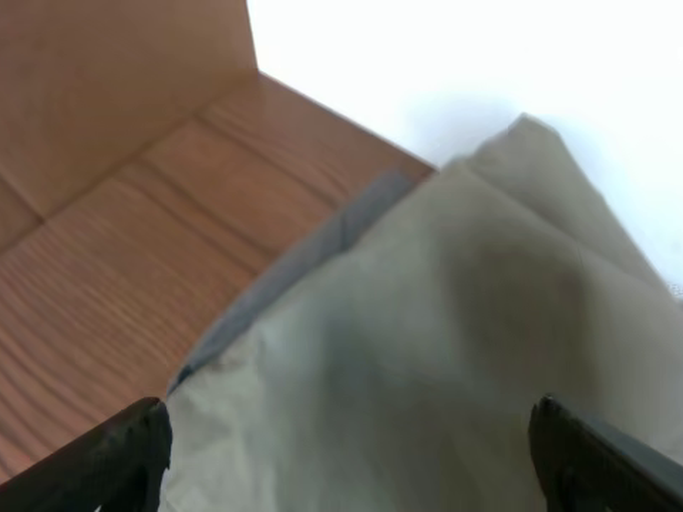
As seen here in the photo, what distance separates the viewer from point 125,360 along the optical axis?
0.900 ft

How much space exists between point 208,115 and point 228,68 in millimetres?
44

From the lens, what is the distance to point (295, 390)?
0.231 metres

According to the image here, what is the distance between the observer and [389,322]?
248 millimetres

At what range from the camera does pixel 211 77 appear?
0.385m

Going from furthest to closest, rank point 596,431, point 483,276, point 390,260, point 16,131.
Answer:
point 16,131
point 390,260
point 483,276
point 596,431

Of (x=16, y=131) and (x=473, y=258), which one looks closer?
(x=473, y=258)

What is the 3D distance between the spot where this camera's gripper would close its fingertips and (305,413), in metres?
0.138

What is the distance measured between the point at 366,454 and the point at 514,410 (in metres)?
0.076

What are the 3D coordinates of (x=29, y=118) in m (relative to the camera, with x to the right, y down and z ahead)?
(-0.194, -0.085, 0.290)

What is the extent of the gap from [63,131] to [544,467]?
13.42 inches

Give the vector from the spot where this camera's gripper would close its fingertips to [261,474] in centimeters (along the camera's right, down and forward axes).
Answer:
(-3.8, 6.6, 11.6)

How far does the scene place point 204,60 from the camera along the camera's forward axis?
14.55 inches

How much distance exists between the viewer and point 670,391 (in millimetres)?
196

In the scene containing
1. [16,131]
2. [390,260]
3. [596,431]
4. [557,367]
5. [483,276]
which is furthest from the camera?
[16,131]

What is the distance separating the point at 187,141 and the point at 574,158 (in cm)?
28.6

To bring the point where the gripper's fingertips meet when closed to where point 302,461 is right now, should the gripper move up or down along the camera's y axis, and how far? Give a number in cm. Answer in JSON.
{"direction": "down", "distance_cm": 6.2}

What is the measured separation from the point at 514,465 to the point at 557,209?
12.9 centimetres

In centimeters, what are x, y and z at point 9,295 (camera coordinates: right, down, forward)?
(-21.5, 2.5, 30.1)

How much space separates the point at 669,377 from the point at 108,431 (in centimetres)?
22.1

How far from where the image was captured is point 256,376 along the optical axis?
237 millimetres

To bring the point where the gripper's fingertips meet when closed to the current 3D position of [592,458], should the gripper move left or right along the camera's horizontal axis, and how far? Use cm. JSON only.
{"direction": "right", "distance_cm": 3.8}

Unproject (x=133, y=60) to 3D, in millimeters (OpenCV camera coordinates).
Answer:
(-144, -135, 320)

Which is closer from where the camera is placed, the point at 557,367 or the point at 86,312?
the point at 557,367

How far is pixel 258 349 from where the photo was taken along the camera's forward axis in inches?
9.77

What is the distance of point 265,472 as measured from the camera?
212 millimetres
